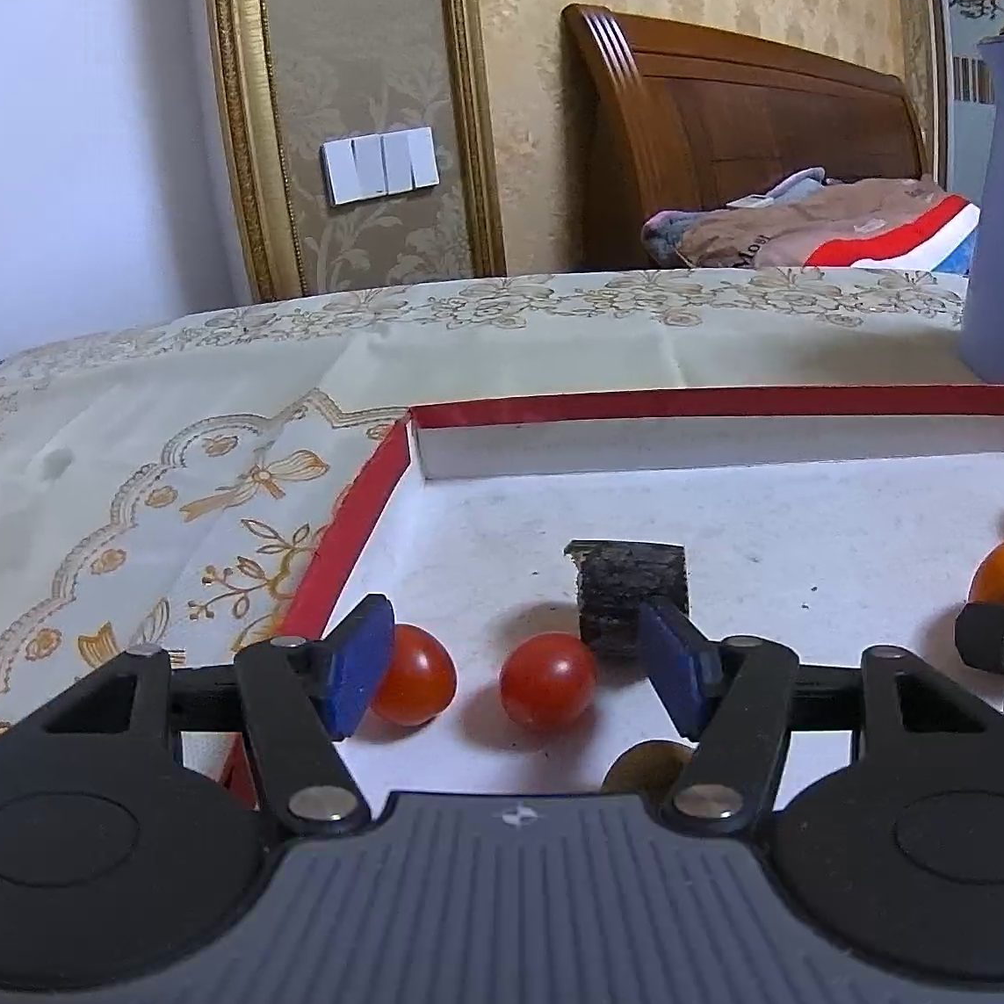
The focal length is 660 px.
### Give your best guess for how wide the red tomato located at (550, 674) is.
1 in

### What's the length of the vector from the wooden bed headboard located at (706, 119) to the red tomato located at (550, 674)?
Options: 37 in | 74 in | 52 in
52 in

